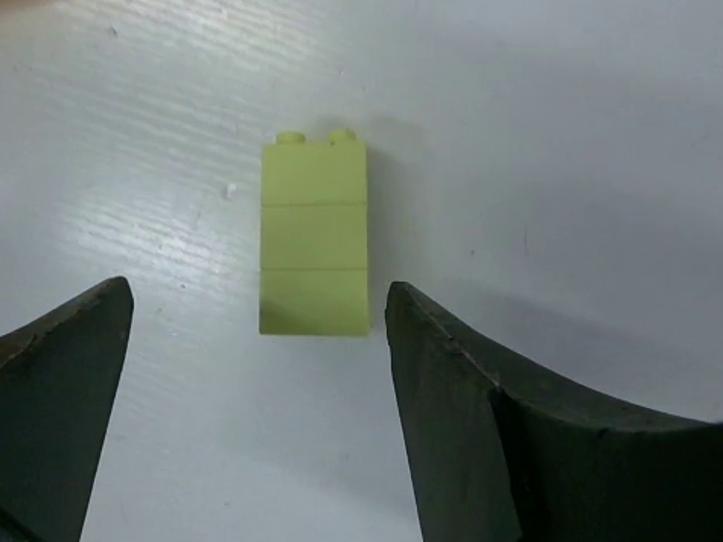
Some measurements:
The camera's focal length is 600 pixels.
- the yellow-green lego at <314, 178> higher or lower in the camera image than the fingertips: higher
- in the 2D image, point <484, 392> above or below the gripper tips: below
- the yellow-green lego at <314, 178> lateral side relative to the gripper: right
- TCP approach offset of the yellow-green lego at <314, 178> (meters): 0.04
